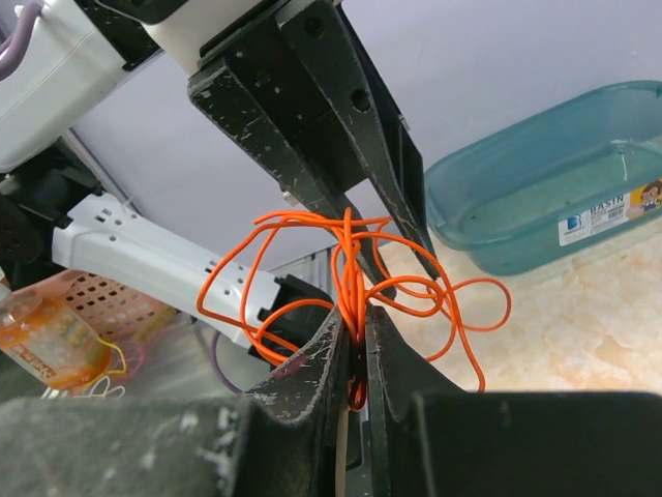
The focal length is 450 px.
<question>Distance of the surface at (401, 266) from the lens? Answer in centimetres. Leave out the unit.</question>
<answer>64.7</answer>
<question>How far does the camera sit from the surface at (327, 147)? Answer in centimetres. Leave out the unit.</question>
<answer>21.8</answer>
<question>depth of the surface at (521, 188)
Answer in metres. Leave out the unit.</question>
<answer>0.667</answer>
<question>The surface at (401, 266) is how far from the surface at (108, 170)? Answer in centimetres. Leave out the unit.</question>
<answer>46.5</answer>
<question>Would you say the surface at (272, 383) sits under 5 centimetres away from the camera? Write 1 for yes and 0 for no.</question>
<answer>0</answer>
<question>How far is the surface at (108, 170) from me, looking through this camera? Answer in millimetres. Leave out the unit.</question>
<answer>706</answer>
